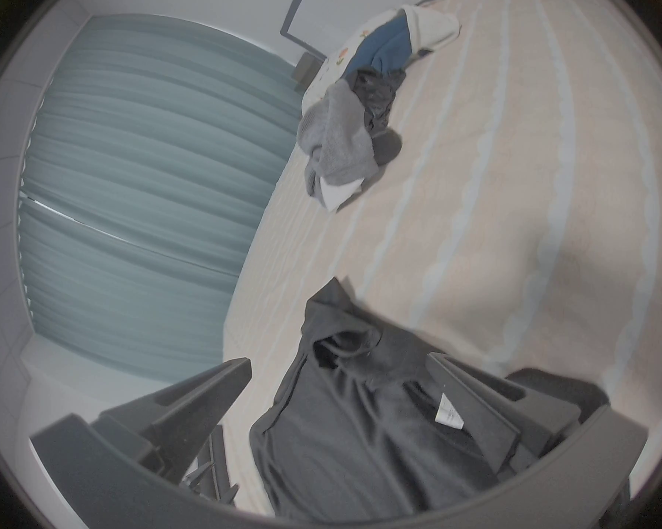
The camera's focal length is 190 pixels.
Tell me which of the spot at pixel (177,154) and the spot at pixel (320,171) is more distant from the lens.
spot at pixel (177,154)
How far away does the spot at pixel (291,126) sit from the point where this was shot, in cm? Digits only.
121.3
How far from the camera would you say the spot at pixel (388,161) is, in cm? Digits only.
24.9
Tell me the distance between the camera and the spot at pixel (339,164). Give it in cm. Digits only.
24.1
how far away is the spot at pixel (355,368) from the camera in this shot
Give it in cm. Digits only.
16.7
